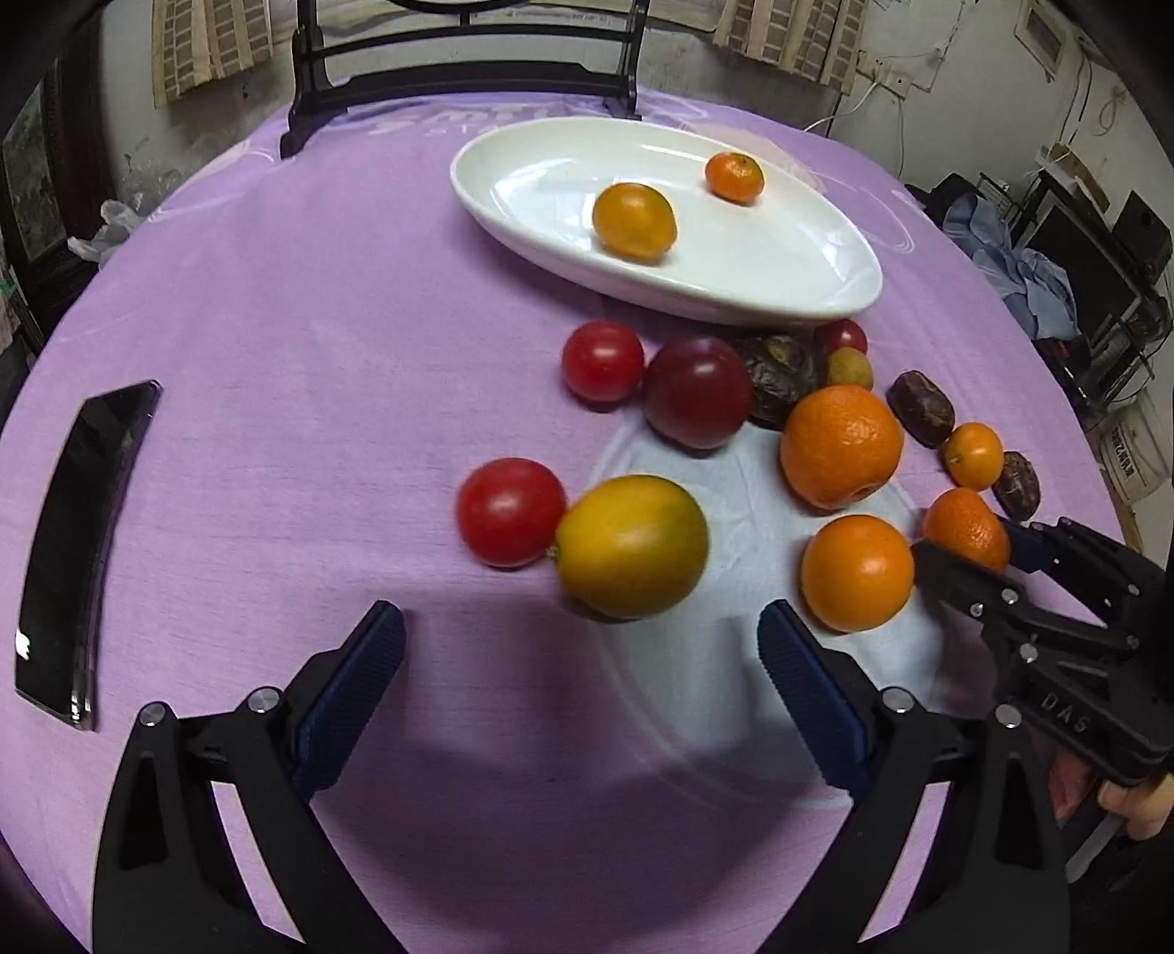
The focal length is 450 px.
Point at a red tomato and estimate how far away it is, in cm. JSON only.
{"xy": [511, 512], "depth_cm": 11.2}
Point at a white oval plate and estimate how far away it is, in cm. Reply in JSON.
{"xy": [822, 279], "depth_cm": 22.2}
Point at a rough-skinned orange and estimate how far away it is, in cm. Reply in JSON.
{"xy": [965, 525], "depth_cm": 12.2}
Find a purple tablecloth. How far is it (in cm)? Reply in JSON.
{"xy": [294, 331], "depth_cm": 16.3}
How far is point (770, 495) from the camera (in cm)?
15.3
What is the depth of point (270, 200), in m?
0.221
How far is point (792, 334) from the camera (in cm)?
16.9
